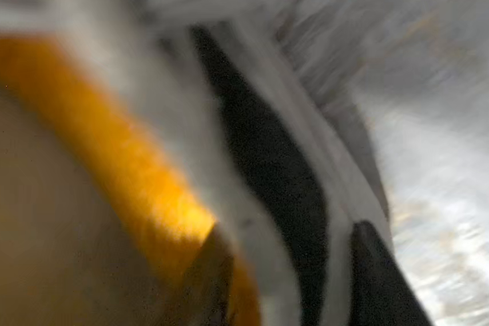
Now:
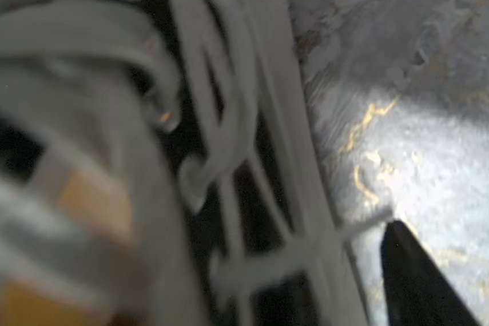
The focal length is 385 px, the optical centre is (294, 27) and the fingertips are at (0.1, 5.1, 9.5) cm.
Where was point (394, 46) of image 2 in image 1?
out of view
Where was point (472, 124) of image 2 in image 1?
[453, 83]
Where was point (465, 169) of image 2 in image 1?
[439, 126]
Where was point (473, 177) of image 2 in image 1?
[446, 135]
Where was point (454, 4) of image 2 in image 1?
out of view
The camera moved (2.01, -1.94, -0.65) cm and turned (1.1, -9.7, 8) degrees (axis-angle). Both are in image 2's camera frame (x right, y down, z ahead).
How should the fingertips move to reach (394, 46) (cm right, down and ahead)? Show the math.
In image 1: out of view, so can't triangulate
Depth ≈ 13.1 cm
Right of the camera = (x − centre x) × depth / focal length = (394 − 294) × 13.1 / 385 = 3.4 cm
Down from the camera = (y − centre y) × depth / focal length = (46 − 27) × 13.1 / 385 = 0.6 cm
Offset = (right, down, depth) − fingertips = (3.4, 0.6, 13.1) − (0.1, 5.1, 9.5) = (3.3, -4.5, 3.6) cm
Between the fingers? no
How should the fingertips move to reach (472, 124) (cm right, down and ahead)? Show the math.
In image 1: (453, 83)
Lens distortion: small
Corrected for the turn = (453, 83) rotated by (-1.1, 9.7, -8) degrees = (544, 66)
Disparity in x = 544 − 472 = 72 px
Pixels from centre = 544 − 294 = 250 px
Depth = (focal length × move right − pixels from centre × move ahead) / disparity = (385 × 2.01 − 250 × (-0.65)) / 72 = (773.85 − (-162.5)) / 72 = 936.35 / 72 = 13.0 cm
Right of the camera ≈ 6.0 cm
Down from the camera ≈ 3.1 cm
Offset = (right, down, depth) − fingertips = (6.0, 3.1, 13.0) − (0.1, 5.1, 9.5) = (5.9, -2.0, 3.5) cm
Between the fingers? no
